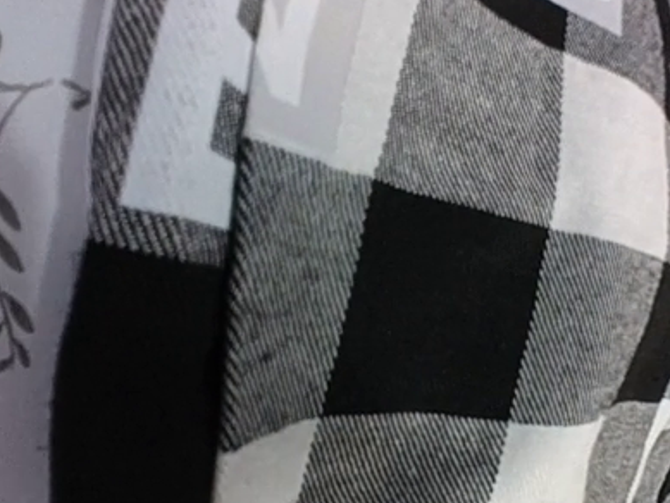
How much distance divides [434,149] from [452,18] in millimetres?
22

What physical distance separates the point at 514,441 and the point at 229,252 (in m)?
0.064

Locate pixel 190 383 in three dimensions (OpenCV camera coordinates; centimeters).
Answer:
(-1.8, 1.6, 7.1)

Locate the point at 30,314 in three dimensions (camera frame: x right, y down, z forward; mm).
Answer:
(-41, 8, 71)

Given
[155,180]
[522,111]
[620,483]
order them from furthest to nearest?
1. [620,483]
2. [522,111]
3. [155,180]

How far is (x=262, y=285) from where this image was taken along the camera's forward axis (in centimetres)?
7.4

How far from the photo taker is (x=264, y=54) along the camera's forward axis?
0.067 m

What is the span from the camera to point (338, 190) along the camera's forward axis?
3.10 inches

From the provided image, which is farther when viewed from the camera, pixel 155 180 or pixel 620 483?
pixel 620 483

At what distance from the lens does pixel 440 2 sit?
3.32 inches

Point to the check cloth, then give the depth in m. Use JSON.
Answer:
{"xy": [446, 264], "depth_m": 0.090}

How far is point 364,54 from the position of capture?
0.254 ft

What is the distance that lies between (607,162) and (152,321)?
87mm

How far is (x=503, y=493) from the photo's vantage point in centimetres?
10.1

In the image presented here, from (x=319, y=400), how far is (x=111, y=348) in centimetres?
3.1

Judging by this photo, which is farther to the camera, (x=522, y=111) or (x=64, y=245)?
(x=522, y=111)

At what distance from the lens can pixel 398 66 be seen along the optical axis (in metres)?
0.081

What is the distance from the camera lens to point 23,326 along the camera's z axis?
7.0cm
